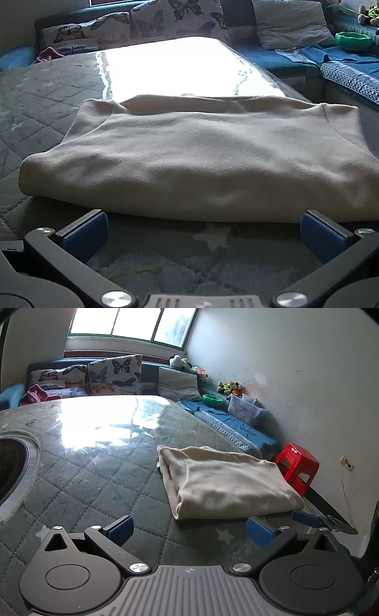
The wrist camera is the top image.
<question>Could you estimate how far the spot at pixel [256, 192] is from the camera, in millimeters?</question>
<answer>Roughly 198 millimeters.</answer>
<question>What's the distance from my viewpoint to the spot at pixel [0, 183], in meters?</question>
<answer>Roughly 0.236 meters.</answer>
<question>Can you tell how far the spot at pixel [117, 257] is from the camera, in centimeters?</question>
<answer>Roughly 17.1 centimeters.</answer>
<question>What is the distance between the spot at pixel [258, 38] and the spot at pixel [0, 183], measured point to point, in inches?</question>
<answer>Roughly 83.9 inches.</answer>
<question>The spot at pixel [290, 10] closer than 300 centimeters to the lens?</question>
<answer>Yep.</answer>
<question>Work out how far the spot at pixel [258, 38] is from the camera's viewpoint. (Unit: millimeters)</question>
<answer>Roughly 2052 millimeters.</answer>
